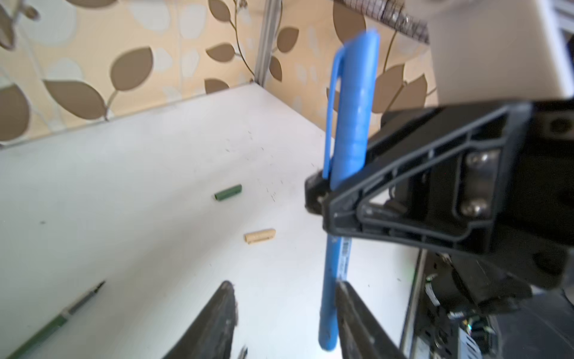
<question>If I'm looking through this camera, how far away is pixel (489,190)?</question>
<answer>Approximately 8.3 cm.</answer>
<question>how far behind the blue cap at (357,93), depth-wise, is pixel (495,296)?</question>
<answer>Approximately 21.3 cm.</answer>
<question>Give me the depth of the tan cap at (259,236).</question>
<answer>Approximately 36.8 cm.</answer>
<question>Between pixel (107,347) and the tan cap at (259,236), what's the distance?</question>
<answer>Approximately 22.6 cm.</answer>
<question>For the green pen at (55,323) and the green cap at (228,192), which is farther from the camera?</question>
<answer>The green cap.</answer>
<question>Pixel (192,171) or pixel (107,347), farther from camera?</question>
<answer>Pixel (192,171).</answer>
